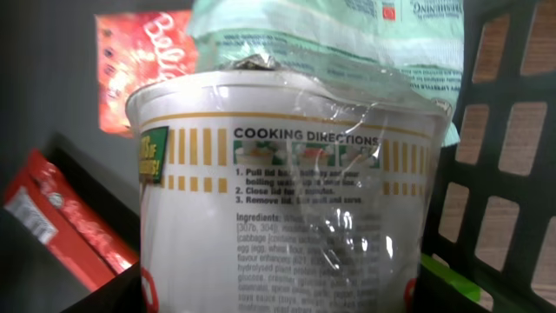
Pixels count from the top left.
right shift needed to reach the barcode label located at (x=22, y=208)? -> no
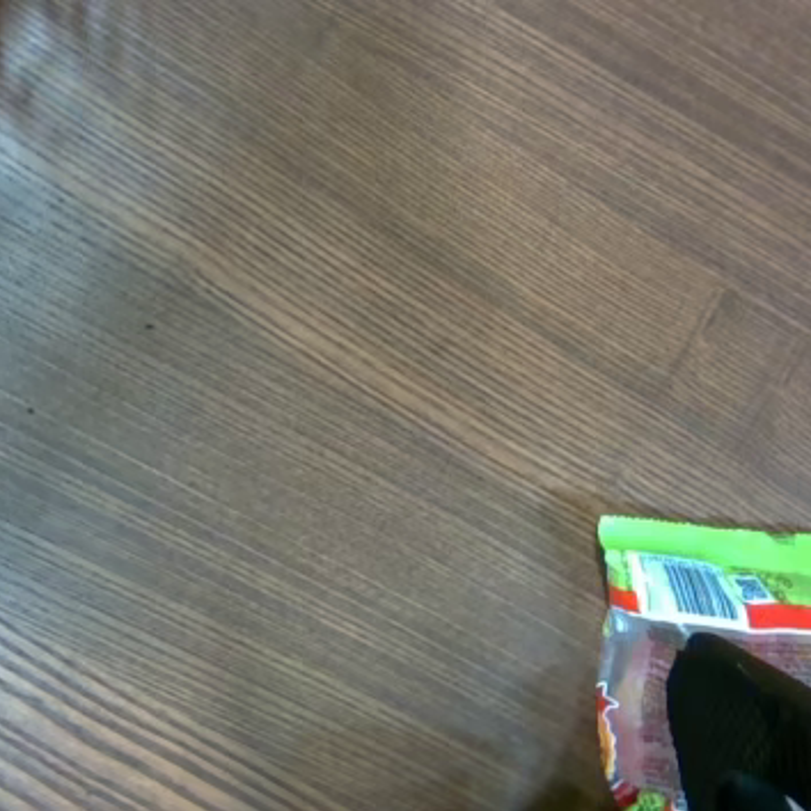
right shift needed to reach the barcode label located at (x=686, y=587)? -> yes
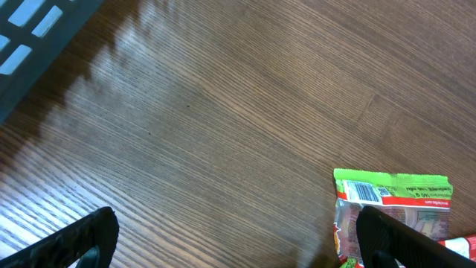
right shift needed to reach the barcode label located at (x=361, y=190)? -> yes
